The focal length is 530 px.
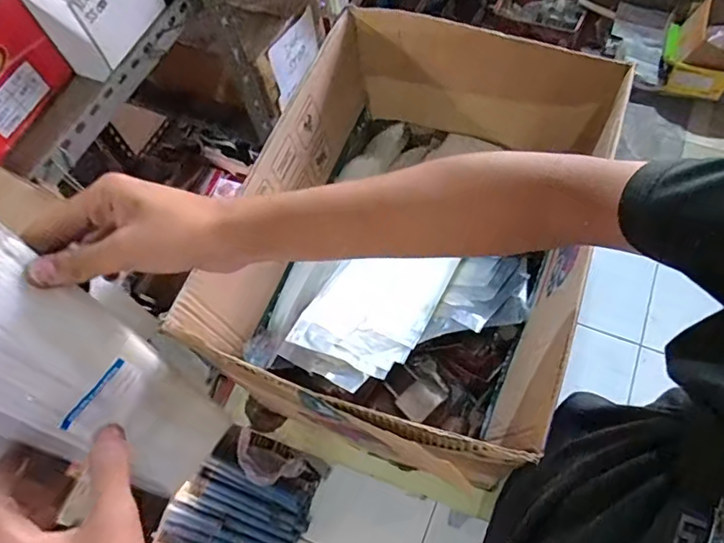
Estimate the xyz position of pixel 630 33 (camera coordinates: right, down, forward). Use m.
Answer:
(1.026, -0.909, 1.909)

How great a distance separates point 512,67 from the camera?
2.051 feet

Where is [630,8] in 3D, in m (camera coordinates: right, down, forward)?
(1.013, -0.992, 1.883)

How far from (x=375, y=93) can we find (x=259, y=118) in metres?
0.224

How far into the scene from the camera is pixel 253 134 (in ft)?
2.928

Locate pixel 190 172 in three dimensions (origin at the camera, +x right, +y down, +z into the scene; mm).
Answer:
(-374, -219, 1199)

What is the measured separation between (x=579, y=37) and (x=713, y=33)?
1.565 ft

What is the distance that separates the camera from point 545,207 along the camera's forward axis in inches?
13.93

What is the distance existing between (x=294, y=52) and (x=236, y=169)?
1.149 ft

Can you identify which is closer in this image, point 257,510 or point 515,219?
point 515,219

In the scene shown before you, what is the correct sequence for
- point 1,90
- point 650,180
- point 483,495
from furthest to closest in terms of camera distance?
point 483,495
point 1,90
point 650,180

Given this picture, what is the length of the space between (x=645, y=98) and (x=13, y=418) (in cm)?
211.3

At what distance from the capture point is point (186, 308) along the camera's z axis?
1.631 ft

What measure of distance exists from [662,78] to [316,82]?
1725mm

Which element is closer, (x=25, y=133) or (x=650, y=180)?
(x=650, y=180)

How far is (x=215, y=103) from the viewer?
36.37 inches

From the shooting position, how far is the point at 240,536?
1331 mm

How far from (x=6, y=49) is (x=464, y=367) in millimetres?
571

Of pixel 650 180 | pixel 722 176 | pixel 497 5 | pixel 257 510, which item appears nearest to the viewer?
pixel 722 176

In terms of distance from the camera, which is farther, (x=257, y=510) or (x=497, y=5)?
(x=497, y=5)

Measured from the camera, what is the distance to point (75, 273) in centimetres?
35.8

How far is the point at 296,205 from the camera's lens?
36.6 cm

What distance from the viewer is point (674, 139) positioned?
5.706ft
